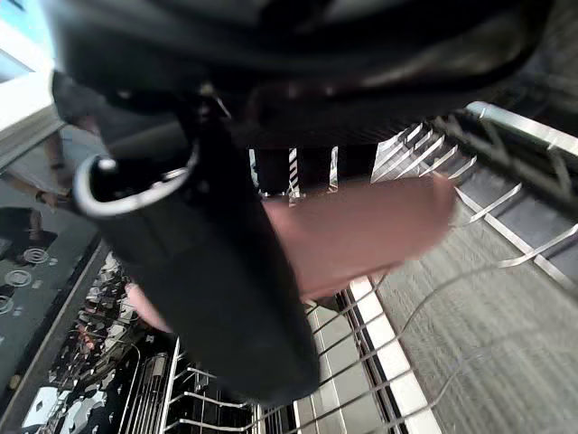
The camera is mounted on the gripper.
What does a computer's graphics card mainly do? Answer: Renders images for display
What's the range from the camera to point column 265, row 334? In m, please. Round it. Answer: 0.06 m
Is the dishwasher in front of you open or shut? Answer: The dishwasher is open.
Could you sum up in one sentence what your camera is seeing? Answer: A black gripper with a blurry pink object behind it is over the wire racks of an open dishwasher, with cluttered dark surfaces off to the left.
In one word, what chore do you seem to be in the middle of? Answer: Dishwashing
